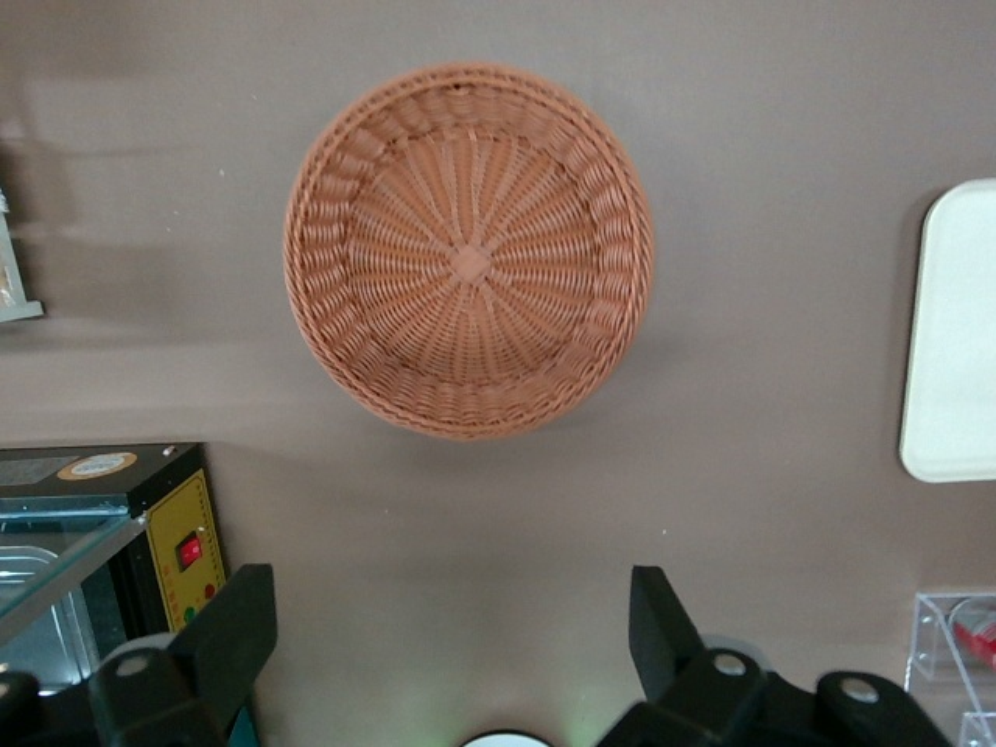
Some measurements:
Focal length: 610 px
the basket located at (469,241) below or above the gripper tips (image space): Above.
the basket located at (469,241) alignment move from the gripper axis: Left by 1 cm, up by 11 cm.
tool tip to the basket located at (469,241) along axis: 37 cm.
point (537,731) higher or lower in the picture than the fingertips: Lower.
